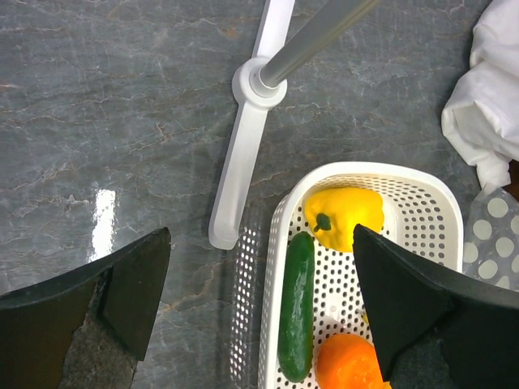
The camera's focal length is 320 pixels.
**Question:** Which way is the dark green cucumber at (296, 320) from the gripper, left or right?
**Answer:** right

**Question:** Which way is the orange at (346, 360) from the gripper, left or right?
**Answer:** right

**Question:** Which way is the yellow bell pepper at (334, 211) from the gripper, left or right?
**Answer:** right

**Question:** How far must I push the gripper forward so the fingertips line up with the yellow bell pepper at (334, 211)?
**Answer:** 12.3cm

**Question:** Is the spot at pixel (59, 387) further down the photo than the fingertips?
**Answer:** yes

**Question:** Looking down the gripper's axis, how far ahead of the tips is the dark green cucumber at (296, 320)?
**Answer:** 3.5cm

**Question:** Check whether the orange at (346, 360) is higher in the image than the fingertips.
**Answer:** no

